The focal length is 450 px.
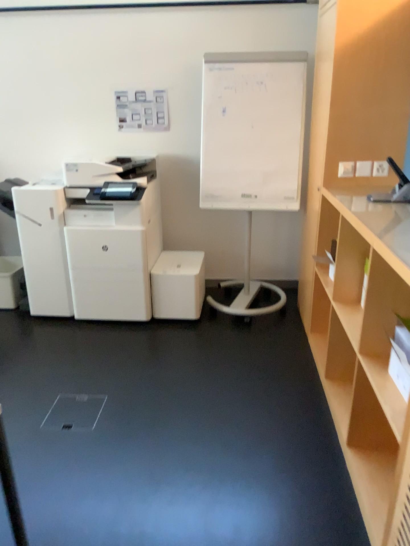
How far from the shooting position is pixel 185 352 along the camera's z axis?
3.04 metres

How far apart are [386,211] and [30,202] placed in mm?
2316

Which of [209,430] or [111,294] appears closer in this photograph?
[209,430]

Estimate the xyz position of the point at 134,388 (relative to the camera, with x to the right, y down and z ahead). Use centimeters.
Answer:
(-41, 71, 265)

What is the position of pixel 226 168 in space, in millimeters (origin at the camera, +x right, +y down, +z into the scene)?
(159, -705, 3232)

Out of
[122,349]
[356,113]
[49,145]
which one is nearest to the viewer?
[356,113]

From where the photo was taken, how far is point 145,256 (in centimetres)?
326

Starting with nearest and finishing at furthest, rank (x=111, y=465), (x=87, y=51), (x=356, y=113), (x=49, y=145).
(x=111, y=465) → (x=356, y=113) → (x=87, y=51) → (x=49, y=145)

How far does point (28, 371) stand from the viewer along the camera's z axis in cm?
284

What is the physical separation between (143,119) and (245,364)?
206cm

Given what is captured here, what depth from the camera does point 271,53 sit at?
3277mm

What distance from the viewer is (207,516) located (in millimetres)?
1816

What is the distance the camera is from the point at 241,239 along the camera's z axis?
3.85 metres

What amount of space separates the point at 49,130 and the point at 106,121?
482 millimetres

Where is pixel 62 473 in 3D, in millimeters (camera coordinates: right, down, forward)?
(-637, 926, 2025)

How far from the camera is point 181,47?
133 inches

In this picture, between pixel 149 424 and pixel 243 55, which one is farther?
pixel 243 55

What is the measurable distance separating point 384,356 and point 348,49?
165 cm

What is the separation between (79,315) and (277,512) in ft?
6.72

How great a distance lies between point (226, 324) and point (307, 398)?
1.04 m

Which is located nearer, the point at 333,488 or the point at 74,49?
the point at 333,488

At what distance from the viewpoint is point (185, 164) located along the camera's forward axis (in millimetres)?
3686

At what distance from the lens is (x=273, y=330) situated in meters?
3.37
